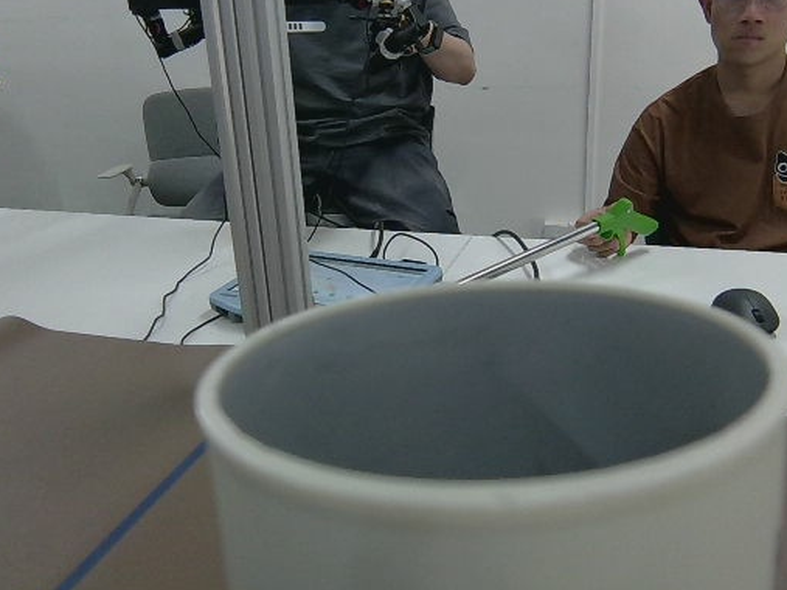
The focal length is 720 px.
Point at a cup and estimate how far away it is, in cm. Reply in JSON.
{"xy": [500, 454], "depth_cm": 16.0}
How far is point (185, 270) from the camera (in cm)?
124.8
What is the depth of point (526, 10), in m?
2.349
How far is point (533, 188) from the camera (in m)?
2.544
